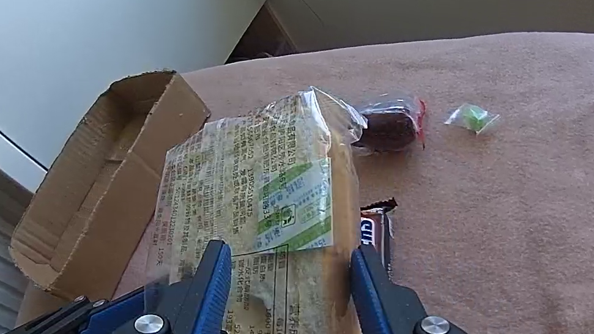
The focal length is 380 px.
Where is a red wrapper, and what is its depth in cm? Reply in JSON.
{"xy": [387, 133], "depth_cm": 25.2}
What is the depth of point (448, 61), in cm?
29.2
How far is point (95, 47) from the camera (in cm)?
51.0
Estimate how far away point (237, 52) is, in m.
0.916
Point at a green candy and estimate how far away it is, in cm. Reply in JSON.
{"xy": [470, 118], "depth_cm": 23.9}
